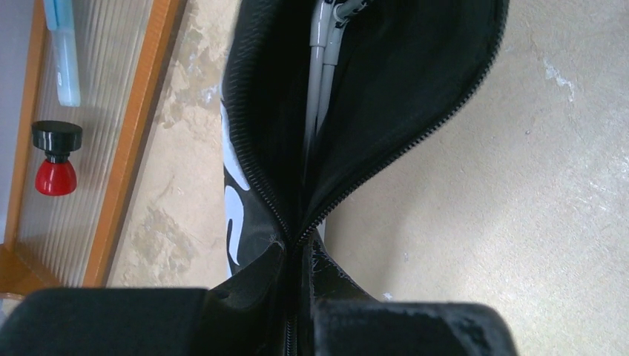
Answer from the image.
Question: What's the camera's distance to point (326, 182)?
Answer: 11.1 cm or so.

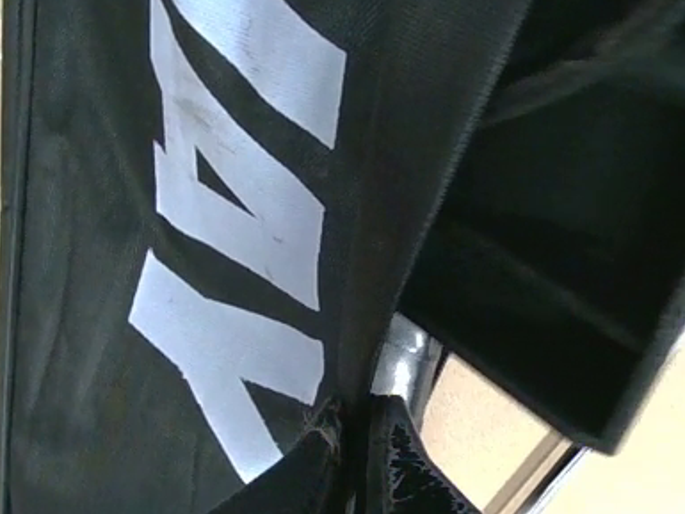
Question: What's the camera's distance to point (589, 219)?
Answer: 10.8 cm or so.

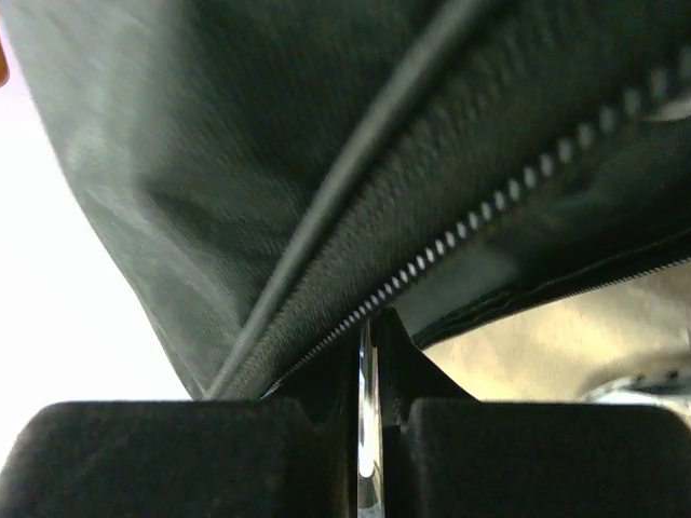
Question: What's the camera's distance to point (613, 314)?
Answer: 12.8 cm or so.

